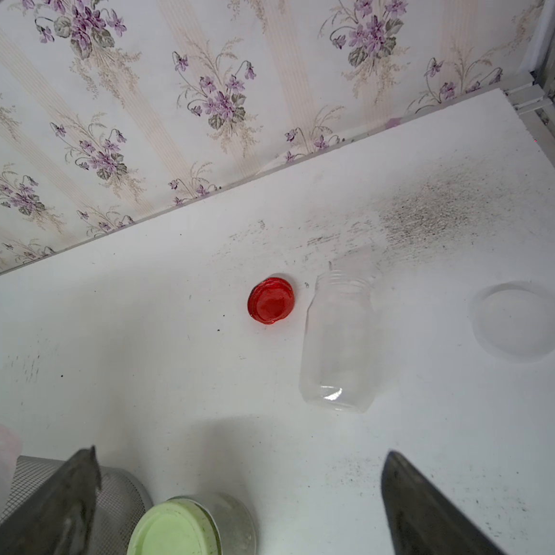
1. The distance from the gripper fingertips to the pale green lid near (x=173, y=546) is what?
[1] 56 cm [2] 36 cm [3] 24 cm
[3]
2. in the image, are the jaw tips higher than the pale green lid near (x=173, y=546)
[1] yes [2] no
[1]
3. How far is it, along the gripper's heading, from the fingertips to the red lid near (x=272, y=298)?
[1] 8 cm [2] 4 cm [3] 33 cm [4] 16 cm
[3]
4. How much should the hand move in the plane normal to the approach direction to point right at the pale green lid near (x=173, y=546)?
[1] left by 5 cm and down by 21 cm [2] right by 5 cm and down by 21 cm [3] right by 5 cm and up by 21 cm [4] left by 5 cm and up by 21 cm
[1]
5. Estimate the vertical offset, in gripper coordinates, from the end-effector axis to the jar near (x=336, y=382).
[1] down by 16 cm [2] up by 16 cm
[1]
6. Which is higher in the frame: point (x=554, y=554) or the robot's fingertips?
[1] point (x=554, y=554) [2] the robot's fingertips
[2]
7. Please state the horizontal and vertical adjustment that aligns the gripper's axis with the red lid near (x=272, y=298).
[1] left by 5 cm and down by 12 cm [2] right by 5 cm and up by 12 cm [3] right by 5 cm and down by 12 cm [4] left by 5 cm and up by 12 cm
[3]
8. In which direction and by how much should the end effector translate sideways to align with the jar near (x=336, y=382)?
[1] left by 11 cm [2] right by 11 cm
[2]
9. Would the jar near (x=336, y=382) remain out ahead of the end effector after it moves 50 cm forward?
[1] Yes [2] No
[2]
